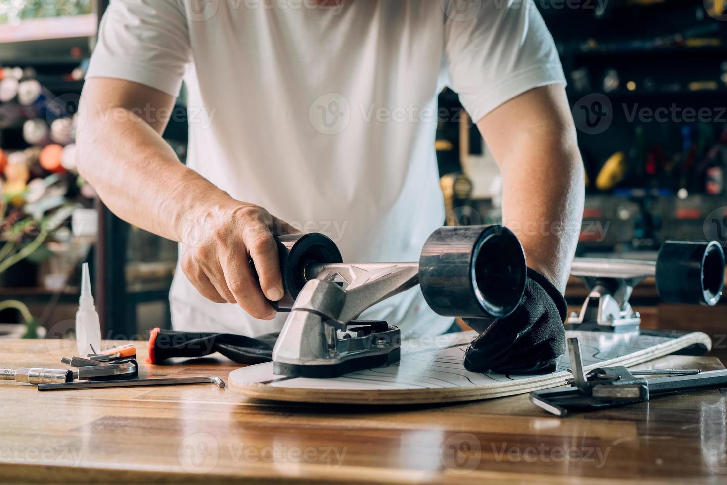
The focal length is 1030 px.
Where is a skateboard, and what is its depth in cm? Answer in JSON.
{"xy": [451, 376], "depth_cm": 86.9}
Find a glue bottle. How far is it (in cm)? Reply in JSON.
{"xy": [87, 319], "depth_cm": 106.9}
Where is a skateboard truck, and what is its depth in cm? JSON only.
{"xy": [360, 286], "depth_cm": 85.6}
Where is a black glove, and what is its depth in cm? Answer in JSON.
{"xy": [210, 345], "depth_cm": 102.0}
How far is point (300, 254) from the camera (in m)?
0.891
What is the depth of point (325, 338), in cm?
84.6
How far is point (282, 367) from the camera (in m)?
0.857
